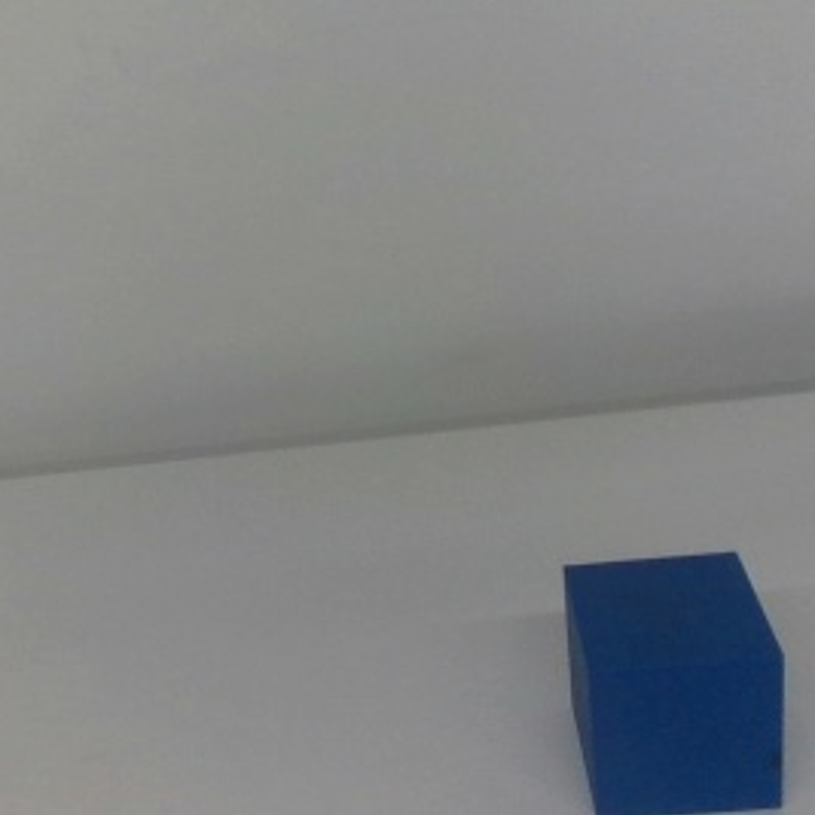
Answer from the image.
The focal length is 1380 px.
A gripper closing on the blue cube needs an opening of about 5.2 cm.
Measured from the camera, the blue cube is 35.3 cm away.
